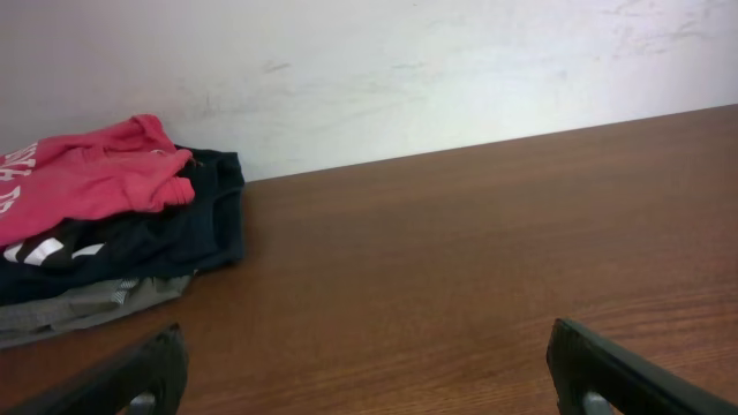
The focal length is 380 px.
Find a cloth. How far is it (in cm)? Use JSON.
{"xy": [93, 304], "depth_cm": 34.8}
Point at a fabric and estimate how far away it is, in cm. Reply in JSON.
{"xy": [182, 240], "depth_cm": 37.4}
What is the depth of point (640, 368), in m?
0.067
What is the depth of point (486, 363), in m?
0.279
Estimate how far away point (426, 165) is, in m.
0.597
